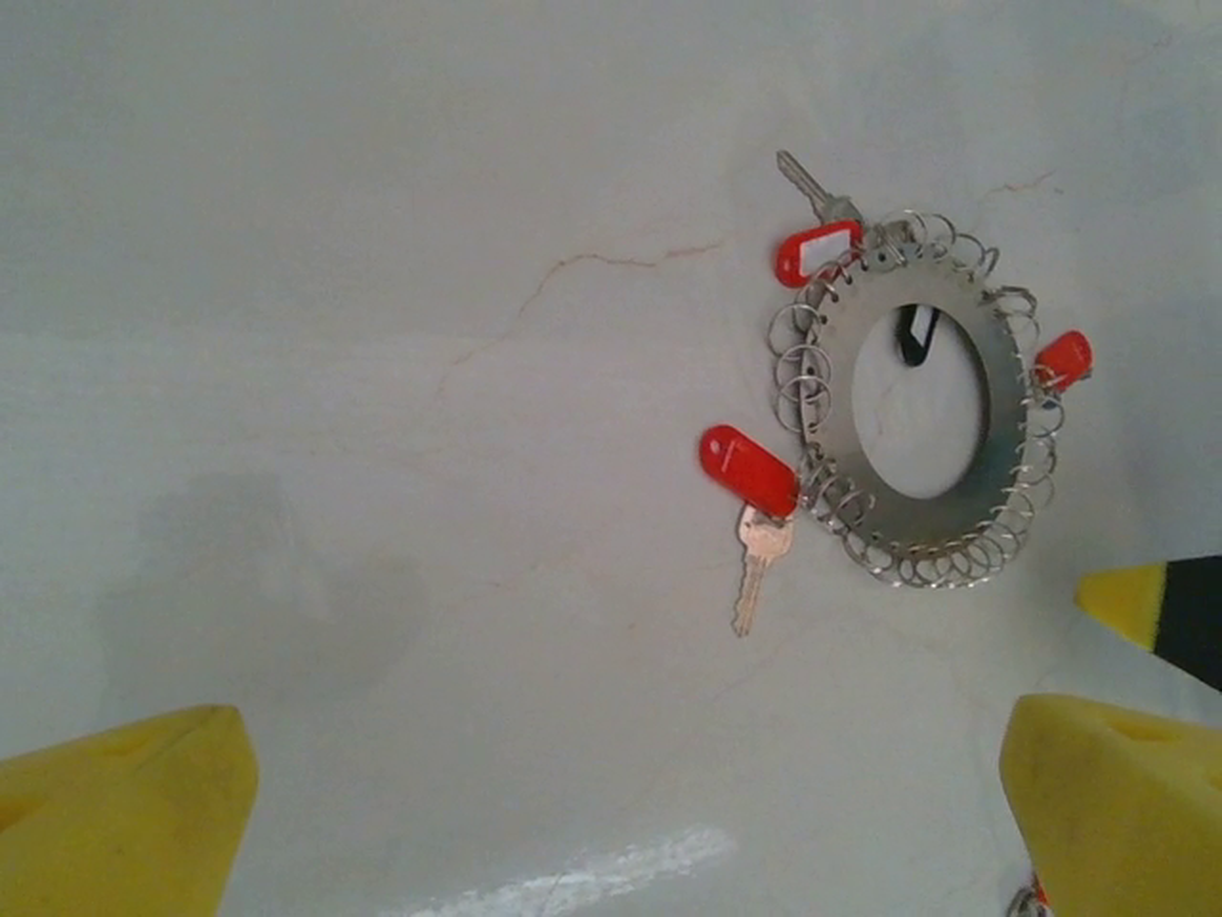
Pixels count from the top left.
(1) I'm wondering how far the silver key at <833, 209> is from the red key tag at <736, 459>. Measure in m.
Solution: about 0.124 m
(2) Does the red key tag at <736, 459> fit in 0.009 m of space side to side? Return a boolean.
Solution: false
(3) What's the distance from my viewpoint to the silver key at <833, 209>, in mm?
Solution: about 321 mm
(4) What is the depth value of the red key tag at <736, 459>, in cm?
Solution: about 28.2 cm
